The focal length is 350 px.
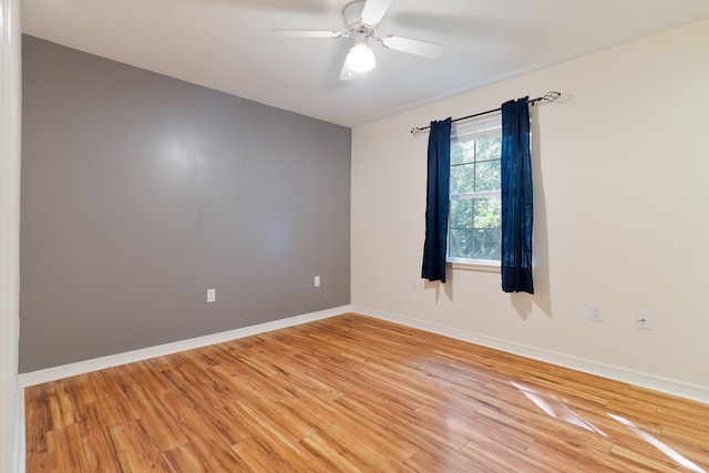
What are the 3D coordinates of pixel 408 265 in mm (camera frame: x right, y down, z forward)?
(602, 323, 3873)

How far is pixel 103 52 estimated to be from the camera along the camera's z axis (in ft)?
8.47

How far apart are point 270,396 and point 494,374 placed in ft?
5.33

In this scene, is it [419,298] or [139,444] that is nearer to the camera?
[139,444]

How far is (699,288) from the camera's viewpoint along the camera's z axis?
7.30ft

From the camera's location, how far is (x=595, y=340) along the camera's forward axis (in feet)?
8.59

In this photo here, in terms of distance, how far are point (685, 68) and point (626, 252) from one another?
1251 mm

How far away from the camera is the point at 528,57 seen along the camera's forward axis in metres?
2.63

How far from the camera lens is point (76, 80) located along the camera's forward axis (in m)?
2.55

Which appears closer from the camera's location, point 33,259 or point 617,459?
point 617,459

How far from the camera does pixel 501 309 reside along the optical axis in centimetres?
311

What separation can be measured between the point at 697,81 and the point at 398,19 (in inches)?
77.3

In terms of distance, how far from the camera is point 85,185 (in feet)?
8.52

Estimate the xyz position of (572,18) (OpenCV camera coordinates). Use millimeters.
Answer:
(1361, -1364, 2162)

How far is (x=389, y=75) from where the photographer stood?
294 centimetres

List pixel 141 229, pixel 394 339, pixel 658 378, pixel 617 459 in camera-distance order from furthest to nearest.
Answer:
pixel 394 339 → pixel 141 229 → pixel 658 378 → pixel 617 459

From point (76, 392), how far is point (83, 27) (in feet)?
7.85

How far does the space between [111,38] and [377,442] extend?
3.08m

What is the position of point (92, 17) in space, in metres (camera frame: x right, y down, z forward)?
(-1.64, -1.38, 2.17)

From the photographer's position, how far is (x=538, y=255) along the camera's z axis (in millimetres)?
2883

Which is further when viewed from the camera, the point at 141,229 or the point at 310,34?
the point at 141,229

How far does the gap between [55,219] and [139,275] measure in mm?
679

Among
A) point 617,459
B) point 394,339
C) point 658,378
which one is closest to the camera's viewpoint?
point 617,459
